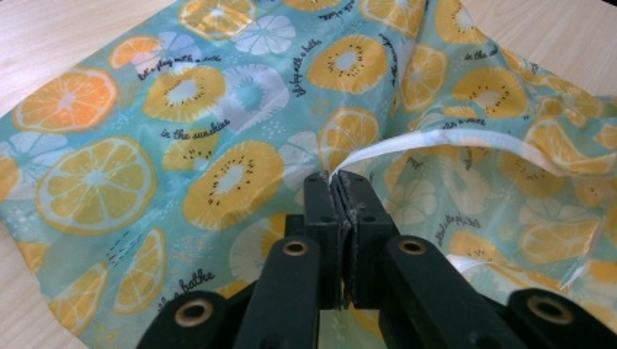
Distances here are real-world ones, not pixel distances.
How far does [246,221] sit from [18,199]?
0.314ft

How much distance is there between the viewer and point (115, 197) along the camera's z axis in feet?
0.491

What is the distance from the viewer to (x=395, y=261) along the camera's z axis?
0.066m

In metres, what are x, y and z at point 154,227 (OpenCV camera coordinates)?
(-0.066, 0.023, 0.136)

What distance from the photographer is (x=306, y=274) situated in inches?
2.48

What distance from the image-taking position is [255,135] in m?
0.165

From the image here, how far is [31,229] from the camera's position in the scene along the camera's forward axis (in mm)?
127

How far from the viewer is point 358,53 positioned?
186 millimetres

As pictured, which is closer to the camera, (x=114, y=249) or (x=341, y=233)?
(x=341, y=233)

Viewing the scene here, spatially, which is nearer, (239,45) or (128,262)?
(128,262)

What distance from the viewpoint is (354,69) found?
0.593ft

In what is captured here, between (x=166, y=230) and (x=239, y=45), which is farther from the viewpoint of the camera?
(x=239, y=45)

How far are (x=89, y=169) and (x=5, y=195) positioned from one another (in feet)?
0.103

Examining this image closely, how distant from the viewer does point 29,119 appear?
16.1 centimetres

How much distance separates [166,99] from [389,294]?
0.156 meters

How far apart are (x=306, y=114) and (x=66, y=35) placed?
0.249 meters

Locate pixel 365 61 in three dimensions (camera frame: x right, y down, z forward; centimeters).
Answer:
(3.3, -6.5, 18.3)
